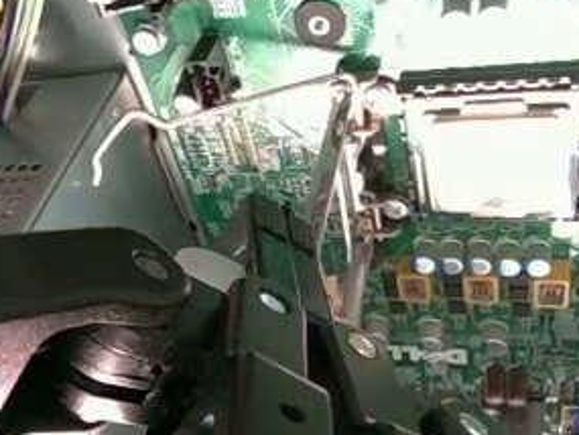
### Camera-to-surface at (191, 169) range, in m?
0.233 metres

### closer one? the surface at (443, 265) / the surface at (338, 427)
The surface at (338, 427)

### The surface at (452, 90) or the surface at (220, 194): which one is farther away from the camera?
The surface at (220, 194)

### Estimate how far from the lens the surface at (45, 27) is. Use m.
0.219 metres

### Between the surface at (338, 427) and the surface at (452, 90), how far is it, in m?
0.104 metres

